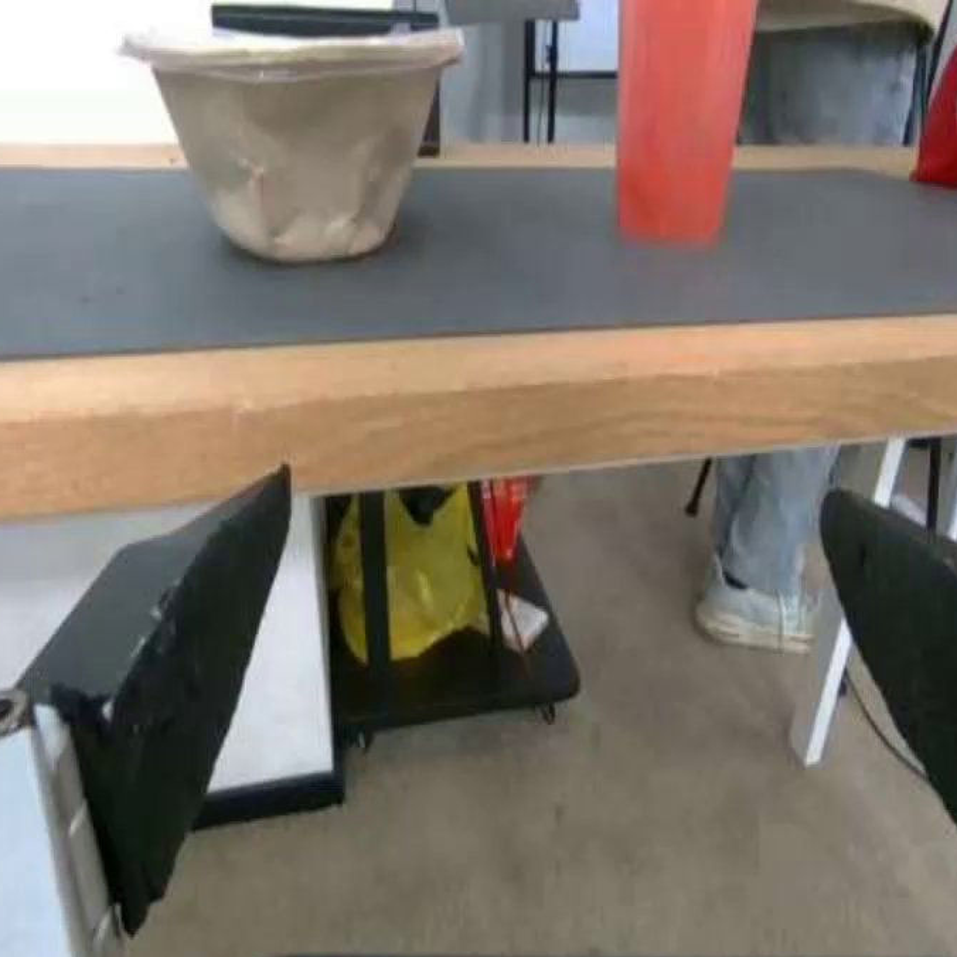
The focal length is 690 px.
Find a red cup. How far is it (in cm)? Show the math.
Pixel: (683, 47)
Edge pixels: (619, 121), (738, 123)
Apparent size = sqrt((738 - 619)^2 + (123 - 121)^2) = 119 px
True size: about 5.7 cm
Distance = focal length * true size / apparent size = 690 * 5.7 / 119 = 33.1 cm
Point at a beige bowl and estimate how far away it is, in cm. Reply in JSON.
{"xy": [300, 132], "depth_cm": 25.2}
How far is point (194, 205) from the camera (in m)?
0.402
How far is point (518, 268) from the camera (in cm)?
30.0
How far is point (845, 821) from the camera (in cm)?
104.7
